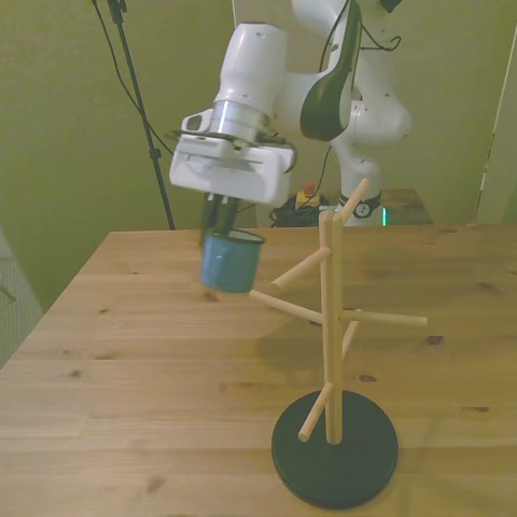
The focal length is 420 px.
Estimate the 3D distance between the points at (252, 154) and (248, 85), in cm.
9.4
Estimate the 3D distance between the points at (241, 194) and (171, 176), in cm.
13.8
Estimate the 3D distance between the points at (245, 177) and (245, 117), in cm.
8.1
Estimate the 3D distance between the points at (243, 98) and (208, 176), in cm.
12.0
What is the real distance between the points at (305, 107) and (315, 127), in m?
0.033
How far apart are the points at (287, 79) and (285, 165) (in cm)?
16.9
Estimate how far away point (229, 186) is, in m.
0.594
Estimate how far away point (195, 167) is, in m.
0.628
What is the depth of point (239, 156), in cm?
59.5
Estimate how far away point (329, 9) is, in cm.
68.8
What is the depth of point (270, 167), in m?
0.565
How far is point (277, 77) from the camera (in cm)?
60.1
